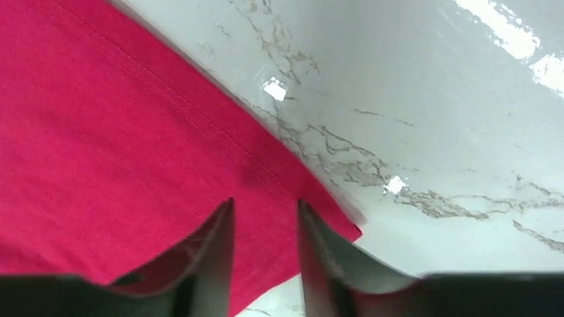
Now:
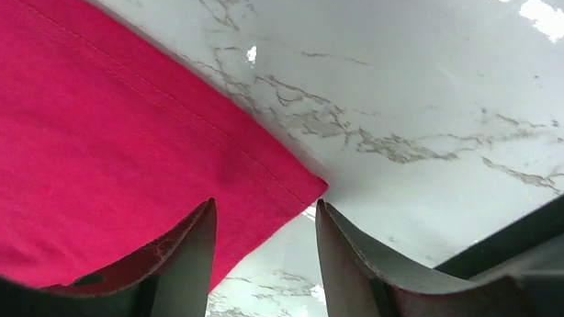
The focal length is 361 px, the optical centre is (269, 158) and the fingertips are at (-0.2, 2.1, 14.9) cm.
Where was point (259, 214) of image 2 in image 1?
[291, 251]
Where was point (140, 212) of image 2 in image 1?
[174, 236]
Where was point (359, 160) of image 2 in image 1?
[395, 210]
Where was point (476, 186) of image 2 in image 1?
[504, 246]
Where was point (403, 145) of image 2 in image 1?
[438, 201]
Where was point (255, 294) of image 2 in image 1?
out of view
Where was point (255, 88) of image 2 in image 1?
[306, 135]
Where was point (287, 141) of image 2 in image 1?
[328, 186]
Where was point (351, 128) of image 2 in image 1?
[391, 180]
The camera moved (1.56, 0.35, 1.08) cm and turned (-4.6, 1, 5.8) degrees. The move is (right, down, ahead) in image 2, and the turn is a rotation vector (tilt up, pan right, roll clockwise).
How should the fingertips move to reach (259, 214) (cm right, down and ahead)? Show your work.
Match in image 1: (291, 251)
Lens distortion: small
Corrected for the turn = (291, 251) rotated by (4.6, -1, -5.8) degrees = (292, 218)
Disparity in x = 292 − 259 = 33 px
Pixels from centre = 292 − 269 = 23 px
Depth = (focal length × move right − pixels from centre × move ahead) ÷ disparity = (361 × 1.56 − 23 × 1.08) ÷ 33 = (563.16 − 24.84) ÷ 33 = 538.32 ÷ 33 = 16.3 cm
Right of the camera = (x − centre x) × depth ÷ focal length = (259 − 269) × 16.3 ÷ 361 = -0.5 cm
Down from the camera = (y − centre y) × depth ÷ focal length = (214 − 158) × 16.3 ÷ 361 = 2.5 cm
Offset = (right, down, depth) − fingertips = (-0.5, 2.5, 16.3) − (-0.2, 2.1, 14.9) = (-0.3, 0.4, 1.4) cm
If I closed now, would that point be between the fingertips? maybe
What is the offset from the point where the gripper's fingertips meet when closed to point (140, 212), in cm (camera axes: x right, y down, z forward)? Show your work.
Match in image 1: (174, 236)
Lens distortion: small
Corrected for the turn = (174, 236) rotated by (4.6, -1, -5.8) degrees = (176, 216)
Disparity in x = 176 − 140 = 36 px
Pixels from centre = 176 − 269 = -93 px
Depth = (focal length × move right − pixels from centre × move ahead) ÷ disparity = (361 × 1.56 − (-93) × 1.08) ÷ 36 = (563.16 − (-100.44)) ÷ 36 = 663.6 ÷ 36 = 18.4 cm
Right of the camera = (x − centre x) × depth ÷ focal length = (140 − 269) × 18.4 ÷ 361 = -6.6 cm
Down from the camera = (y − centre y) × depth ÷ focal length = (212 − 158) × 18.4 ÷ 361 = 2.8 cm
Offset = (right, down, depth) − fingertips = (-6.6, 2.8, 18.4) − (-0.2, 2.1, 14.9) = (-6.4, 0.7, 3.5) cm
If I closed now, would that point be between the fingertips? no
